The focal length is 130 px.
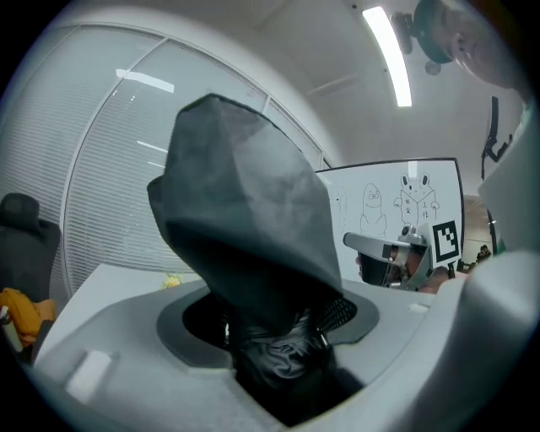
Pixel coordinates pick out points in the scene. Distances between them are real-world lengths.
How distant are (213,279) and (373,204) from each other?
37.90 inches

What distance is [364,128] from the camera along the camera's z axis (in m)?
1.909

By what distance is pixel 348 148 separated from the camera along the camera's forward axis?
2469 mm

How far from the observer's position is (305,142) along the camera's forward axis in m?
1.535

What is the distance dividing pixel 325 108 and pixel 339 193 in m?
1.981

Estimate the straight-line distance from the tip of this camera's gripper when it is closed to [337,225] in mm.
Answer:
912

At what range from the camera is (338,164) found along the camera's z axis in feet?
7.608

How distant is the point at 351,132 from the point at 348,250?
8.817 feet

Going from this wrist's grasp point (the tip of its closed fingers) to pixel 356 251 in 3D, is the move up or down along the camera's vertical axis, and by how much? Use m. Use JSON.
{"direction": "down", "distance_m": 0.199}

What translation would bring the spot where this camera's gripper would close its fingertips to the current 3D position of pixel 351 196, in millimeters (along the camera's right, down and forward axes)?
(583, -183, 725)

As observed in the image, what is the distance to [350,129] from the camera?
209.1 centimetres

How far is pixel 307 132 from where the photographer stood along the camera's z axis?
1501 millimetres

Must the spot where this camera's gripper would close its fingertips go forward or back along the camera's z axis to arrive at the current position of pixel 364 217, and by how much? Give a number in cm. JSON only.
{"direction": "forward", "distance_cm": 62.8}

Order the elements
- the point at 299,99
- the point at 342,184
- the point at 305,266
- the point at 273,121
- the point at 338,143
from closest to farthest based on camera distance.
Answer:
1. the point at 305,266
2. the point at 342,184
3. the point at 273,121
4. the point at 299,99
5. the point at 338,143

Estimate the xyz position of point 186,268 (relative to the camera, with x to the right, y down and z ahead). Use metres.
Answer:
(-0.550, 0.362, 0.715)

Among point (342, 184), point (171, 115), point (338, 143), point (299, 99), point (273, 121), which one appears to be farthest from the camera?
point (338, 143)

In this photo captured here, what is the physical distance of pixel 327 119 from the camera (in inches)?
75.97

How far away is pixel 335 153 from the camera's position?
220.8 cm

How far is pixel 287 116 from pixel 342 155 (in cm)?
183.5

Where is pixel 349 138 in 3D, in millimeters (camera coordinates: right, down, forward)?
(1752, -1664, 2310)

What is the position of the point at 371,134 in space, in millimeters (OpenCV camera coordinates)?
(2063, -1622, 1938)

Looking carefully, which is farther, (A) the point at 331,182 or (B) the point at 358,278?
(A) the point at 331,182

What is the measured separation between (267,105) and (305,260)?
1467mm

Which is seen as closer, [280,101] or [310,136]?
[280,101]

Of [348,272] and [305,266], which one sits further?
[348,272]

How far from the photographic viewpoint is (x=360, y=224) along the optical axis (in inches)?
29.58

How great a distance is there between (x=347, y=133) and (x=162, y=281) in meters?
3.520
